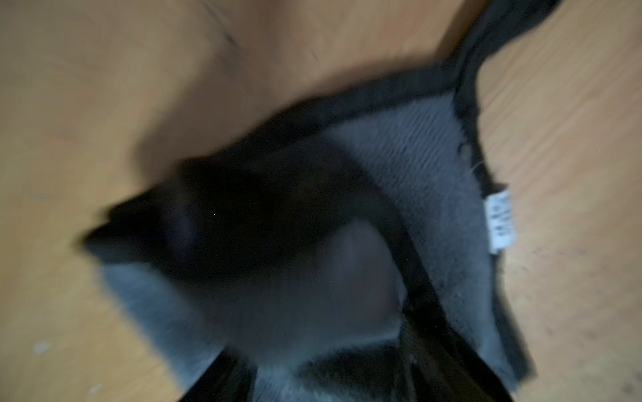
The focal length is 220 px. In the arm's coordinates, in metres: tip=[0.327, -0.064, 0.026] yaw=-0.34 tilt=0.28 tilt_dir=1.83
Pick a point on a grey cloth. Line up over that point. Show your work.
Grey cloth: pixel (417, 167)
Where the gripper would land: (329, 301)
Offset right in the image ≈ 0.033 m
Offset up in the image ≈ 0.063 m
Image right, in the arm's axes = (cos(yaw), sin(yaw)) = (cos(-0.34), sin(-0.34)) = (0.943, -0.333)
Image up, in the arm's axes = (-sin(yaw), cos(yaw)) = (0.333, 0.943)
Move = offset right · image right + offset up · image up = 0.033 · (0.943, -0.333) + 0.063 · (0.333, 0.943) = (0.052, 0.048) m
Target = tip + move = (0.327, -0.064) + (0.052, 0.048) = (0.379, -0.016) m
Distance to move = √(0.052² + 0.048²) = 0.071 m
Lined up to begin with (within 0.02 m)? 0.071 ≥ 0.02, so no
